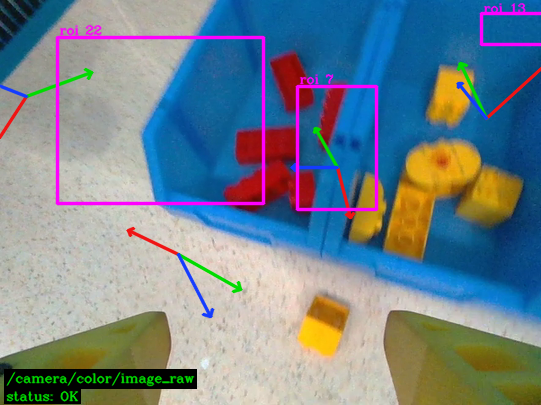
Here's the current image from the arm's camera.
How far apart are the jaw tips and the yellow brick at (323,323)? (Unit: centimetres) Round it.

18 centimetres

